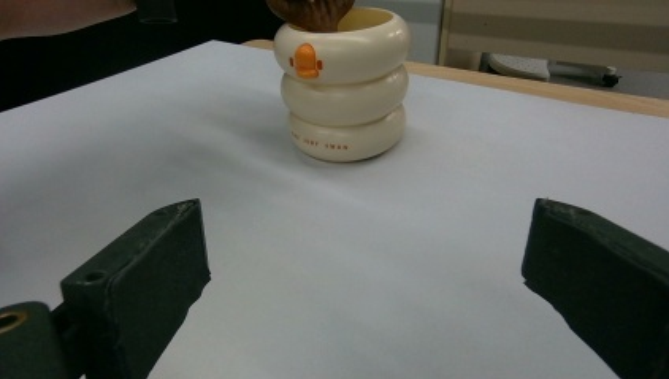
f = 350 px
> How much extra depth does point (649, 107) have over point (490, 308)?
Point (649, 107) is farther by 18.2 cm.
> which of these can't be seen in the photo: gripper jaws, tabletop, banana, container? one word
banana
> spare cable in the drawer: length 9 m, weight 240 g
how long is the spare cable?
9 m long
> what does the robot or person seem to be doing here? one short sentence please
something brown and rounded seems to be getting put into or taken out of a container.
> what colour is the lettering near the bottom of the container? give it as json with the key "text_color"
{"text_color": "red"}
